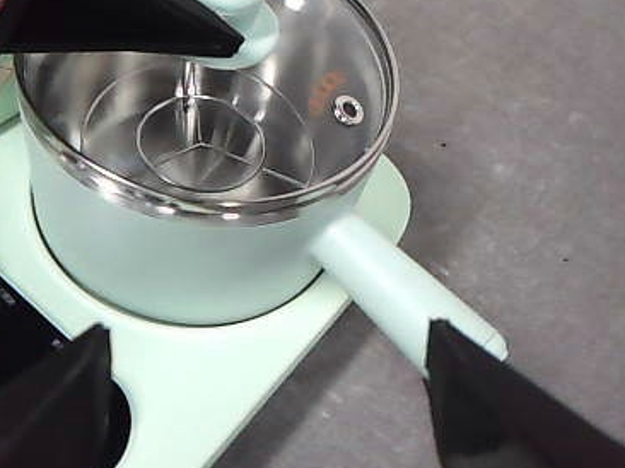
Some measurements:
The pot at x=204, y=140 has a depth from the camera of 13.4 in.
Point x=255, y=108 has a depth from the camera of 13.1 in.
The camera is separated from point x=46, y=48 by 9.9 in.
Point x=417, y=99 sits 20.9 in from the camera.
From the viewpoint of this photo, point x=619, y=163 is 21.1 in away.
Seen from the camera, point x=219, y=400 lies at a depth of 12.9 in.
